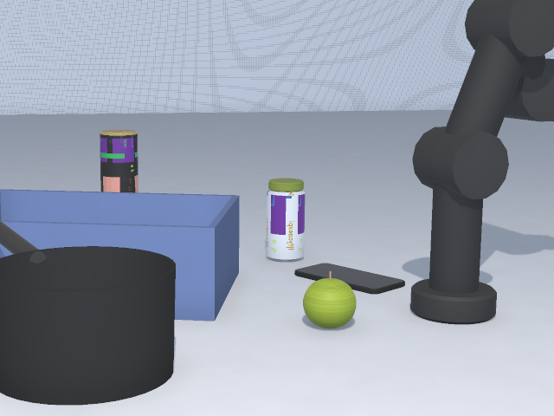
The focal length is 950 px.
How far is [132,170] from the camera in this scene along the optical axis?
5.455 ft

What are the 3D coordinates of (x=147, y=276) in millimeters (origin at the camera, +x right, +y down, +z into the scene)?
(-146, 78, 1074)

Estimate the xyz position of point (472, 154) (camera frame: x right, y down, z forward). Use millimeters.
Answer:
(239, -65, 1175)

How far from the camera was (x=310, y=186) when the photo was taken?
233.9 centimetres

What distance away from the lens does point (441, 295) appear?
120.8 centimetres

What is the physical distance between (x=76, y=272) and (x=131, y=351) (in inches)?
7.59

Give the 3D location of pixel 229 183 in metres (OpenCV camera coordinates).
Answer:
(-0.118, -0.062, 2.380)

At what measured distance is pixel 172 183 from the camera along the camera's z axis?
2368 millimetres

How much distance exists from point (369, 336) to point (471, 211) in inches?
8.20

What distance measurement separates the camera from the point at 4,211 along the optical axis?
4.801 feet

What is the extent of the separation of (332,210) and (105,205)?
26.90 inches

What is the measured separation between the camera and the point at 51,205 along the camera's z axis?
1456 millimetres

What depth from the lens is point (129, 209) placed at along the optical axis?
56.97 inches

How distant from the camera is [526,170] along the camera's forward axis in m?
2.695

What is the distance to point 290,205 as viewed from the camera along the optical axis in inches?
59.53

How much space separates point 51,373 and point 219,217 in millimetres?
401

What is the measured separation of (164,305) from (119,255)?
0.147 m
